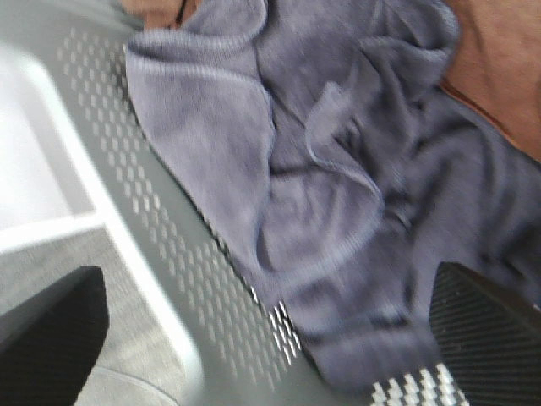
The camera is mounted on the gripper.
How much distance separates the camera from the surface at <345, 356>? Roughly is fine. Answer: About 0.26 m.
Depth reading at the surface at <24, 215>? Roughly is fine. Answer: About 0.27 m.
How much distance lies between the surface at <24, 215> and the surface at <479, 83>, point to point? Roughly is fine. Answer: About 0.29 m.
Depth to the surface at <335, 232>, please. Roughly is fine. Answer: About 0.28 m.
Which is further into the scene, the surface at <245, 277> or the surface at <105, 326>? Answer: The surface at <245, 277>.
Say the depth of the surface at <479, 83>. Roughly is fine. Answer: About 0.25 m.
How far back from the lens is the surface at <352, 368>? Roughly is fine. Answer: About 0.26 m.
